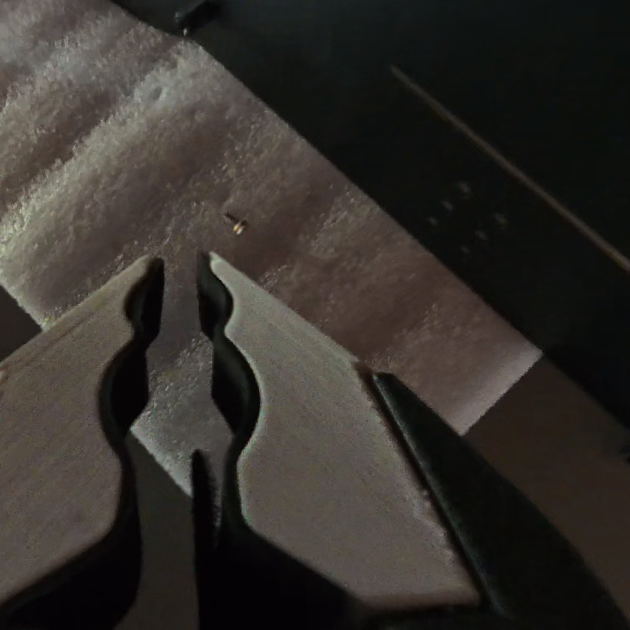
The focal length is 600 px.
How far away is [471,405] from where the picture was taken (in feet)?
0.51

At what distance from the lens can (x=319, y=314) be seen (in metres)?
0.16

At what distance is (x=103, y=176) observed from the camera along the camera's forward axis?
168mm

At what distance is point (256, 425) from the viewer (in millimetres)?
86

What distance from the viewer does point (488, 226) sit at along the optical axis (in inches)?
5.62

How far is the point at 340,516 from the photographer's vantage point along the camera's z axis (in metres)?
0.07
